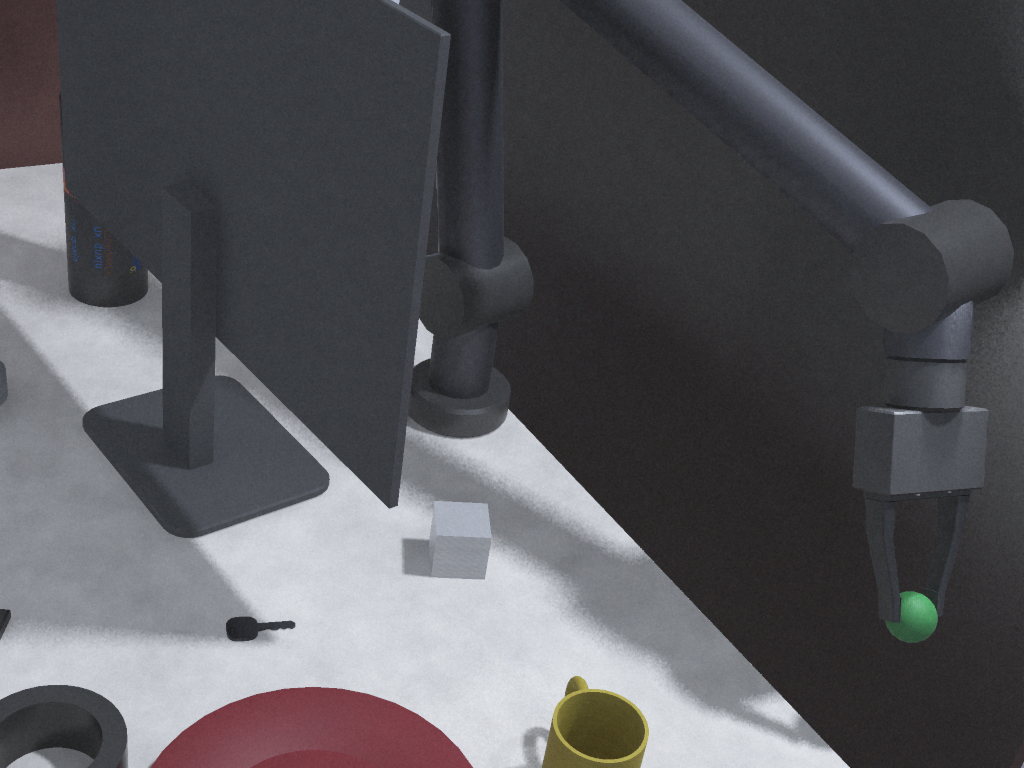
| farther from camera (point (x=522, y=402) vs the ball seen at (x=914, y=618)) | point (x=522, y=402) |
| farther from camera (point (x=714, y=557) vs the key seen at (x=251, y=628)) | point (x=714, y=557) |
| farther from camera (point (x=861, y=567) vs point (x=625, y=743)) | point (x=861, y=567) |
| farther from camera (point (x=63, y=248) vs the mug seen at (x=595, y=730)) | point (x=63, y=248) |
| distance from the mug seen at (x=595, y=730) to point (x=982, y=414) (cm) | 39 |
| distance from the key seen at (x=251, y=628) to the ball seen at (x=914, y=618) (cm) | 53 |
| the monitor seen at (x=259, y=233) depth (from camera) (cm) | 110 |
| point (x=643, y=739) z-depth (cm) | 98 |
